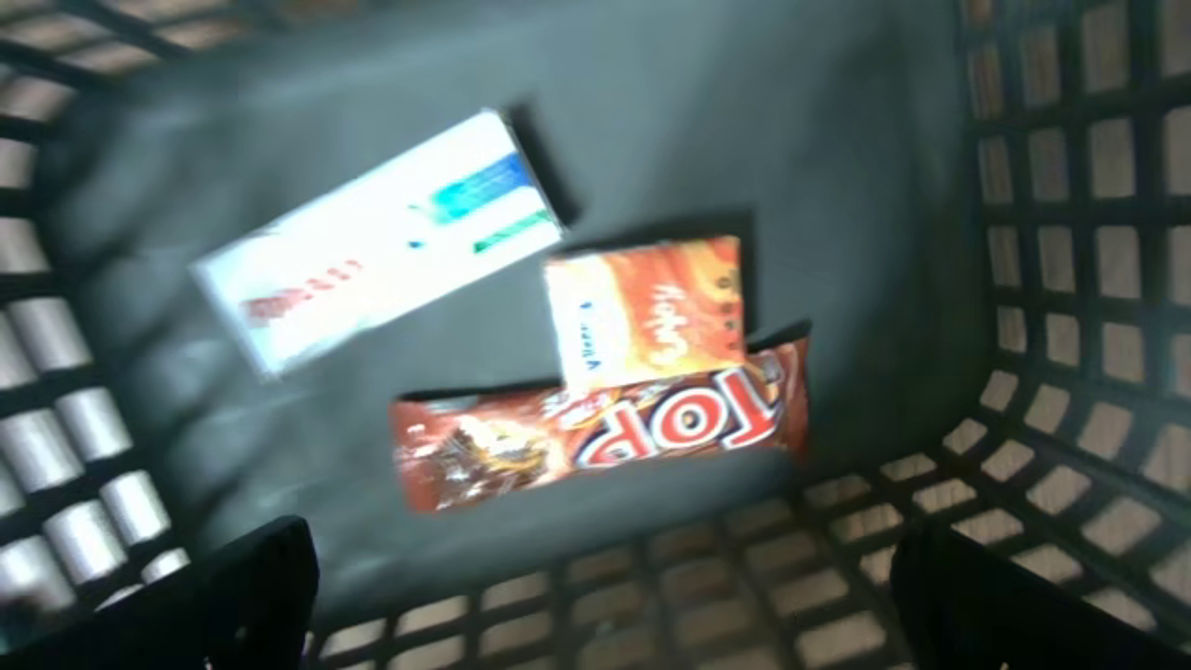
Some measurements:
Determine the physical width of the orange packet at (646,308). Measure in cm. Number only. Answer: 5.1
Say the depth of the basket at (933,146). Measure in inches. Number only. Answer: 9.9
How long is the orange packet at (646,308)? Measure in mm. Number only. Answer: 75
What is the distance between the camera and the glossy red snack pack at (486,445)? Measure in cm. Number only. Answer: 25.2
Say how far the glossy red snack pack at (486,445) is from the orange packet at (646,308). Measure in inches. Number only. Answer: 3.5
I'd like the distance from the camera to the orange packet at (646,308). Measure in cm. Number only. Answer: 23.7
